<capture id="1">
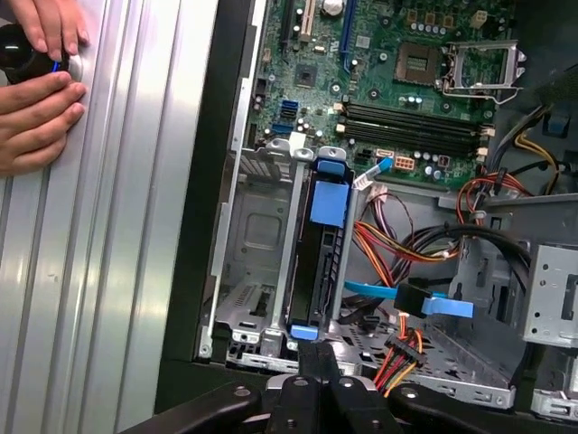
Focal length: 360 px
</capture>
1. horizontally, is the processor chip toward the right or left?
Right
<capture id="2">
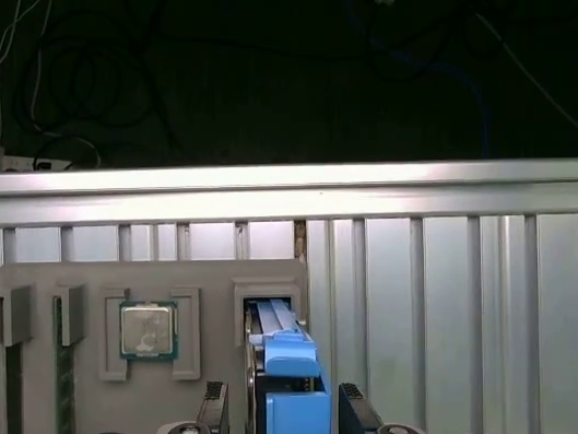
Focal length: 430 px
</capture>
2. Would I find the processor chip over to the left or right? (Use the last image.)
Left
